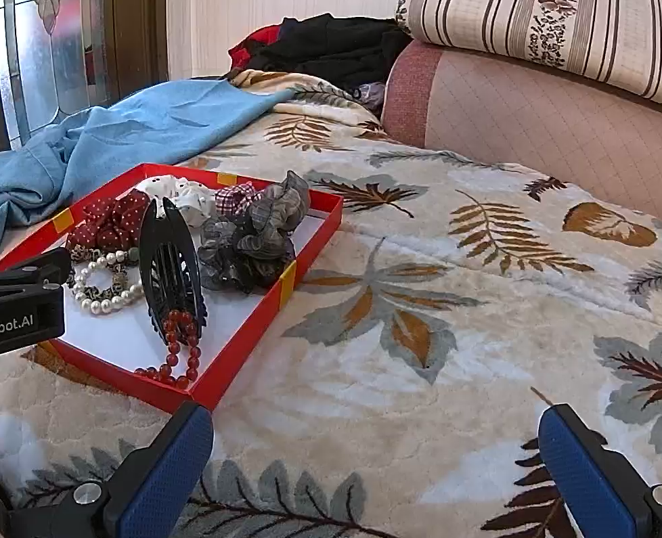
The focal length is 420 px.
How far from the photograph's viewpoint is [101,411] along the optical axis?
0.220 meters

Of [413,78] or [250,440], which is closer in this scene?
[250,440]

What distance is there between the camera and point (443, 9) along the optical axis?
0.561 m

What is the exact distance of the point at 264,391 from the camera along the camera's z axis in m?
0.245

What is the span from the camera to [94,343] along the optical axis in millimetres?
263

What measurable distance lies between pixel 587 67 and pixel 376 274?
47.9cm

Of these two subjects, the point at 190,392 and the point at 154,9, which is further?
the point at 154,9

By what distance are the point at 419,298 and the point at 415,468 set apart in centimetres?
15.5

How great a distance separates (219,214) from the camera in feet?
1.247

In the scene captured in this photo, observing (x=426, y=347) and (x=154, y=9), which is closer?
(x=426, y=347)

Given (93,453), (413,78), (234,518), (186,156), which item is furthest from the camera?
(413,78)

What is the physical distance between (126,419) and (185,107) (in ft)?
2.139

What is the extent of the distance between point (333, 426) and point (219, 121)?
1.910 ft

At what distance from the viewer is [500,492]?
0.185m

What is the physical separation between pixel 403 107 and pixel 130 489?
0.731 metres

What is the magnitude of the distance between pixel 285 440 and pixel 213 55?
1337 millimetres

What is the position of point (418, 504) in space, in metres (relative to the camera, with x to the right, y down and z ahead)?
(0.042, 0.119, 0.183)

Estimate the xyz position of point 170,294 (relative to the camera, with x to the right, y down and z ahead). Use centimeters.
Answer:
(-11.0, 1.6, 27.0)

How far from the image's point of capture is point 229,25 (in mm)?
1123

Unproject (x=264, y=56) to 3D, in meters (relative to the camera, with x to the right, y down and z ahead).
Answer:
(-0.168, -0.501, 0.887)

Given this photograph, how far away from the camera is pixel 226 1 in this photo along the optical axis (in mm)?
1082

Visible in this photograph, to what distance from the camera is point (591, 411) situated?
8.90 inches

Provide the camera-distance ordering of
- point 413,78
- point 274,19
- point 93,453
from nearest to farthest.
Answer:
point 93,453 < point 413,78 < point 274,19
